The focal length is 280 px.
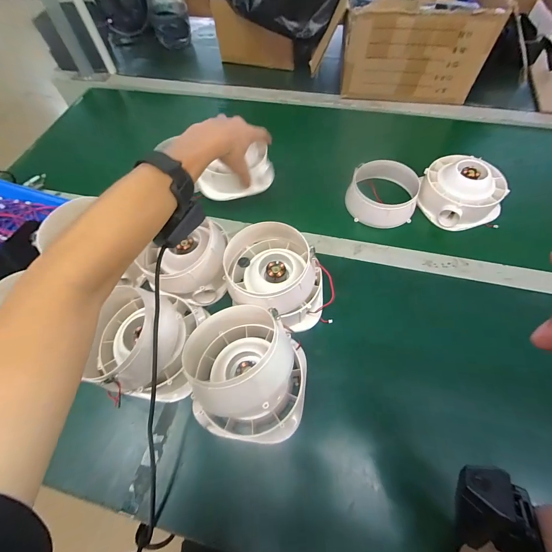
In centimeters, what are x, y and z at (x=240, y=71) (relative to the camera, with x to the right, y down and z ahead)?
(-10.2, -59.5, 82.1)

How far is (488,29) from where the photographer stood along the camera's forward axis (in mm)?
542

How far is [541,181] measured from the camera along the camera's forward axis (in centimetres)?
66.3

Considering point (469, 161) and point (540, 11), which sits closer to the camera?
point (469, 161)

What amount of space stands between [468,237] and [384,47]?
0.428 meters

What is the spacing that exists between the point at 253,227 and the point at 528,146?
731 millimetres

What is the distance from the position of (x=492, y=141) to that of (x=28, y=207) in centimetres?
105.7

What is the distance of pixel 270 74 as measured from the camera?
801mm

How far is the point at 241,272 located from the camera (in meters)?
0.417

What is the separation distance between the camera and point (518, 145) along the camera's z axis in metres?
0.687

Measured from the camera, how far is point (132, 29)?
0.848m

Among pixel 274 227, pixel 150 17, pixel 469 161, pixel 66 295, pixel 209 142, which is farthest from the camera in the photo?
pixel 150 17

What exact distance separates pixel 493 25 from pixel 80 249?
2.597 ft

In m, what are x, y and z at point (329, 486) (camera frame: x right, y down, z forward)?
(0.098, 0.384, 0.515)

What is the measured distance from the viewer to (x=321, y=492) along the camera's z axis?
1.680ft

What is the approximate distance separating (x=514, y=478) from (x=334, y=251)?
0.356 metres

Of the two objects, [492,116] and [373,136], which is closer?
[492,116]

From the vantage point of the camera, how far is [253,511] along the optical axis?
495mm

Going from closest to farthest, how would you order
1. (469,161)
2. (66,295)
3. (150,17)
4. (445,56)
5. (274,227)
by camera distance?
1. (66,295)
2. (274,227)
3. (469,161)
4. (445,56)
5. (150,17)

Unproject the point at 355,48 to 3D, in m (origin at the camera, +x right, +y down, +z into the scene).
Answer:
(0.169, -0.486, 0.602)

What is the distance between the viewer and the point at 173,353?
1.150 ft

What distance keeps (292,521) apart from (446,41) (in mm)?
955

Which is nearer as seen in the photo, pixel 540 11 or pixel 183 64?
pixel 540 11
